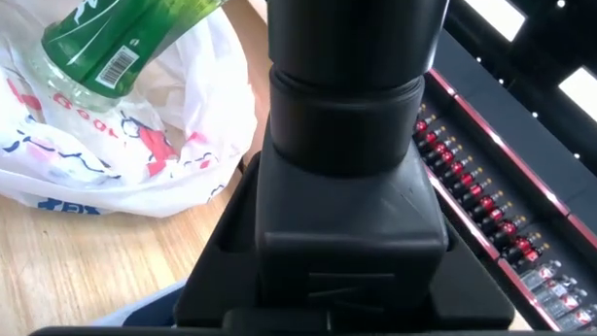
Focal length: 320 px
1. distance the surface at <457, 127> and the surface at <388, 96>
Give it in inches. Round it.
The distance from the surface at <457, 127> to the surface at <388, 96> is 75 in.
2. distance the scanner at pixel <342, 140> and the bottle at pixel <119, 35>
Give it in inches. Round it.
The distance from the scanner at pixel <342, 140> to the bottle at pixel <119, 35> is 9 in.
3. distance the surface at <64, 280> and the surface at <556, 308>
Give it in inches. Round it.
The distance from the surface at <64, 280> to the surface at <556, 308> is 80 in.
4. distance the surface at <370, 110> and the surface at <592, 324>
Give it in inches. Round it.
The distance from the surface at <370, 110> to the surface at <592, 324> is 84 in.
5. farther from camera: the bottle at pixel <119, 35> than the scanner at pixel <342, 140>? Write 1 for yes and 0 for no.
1
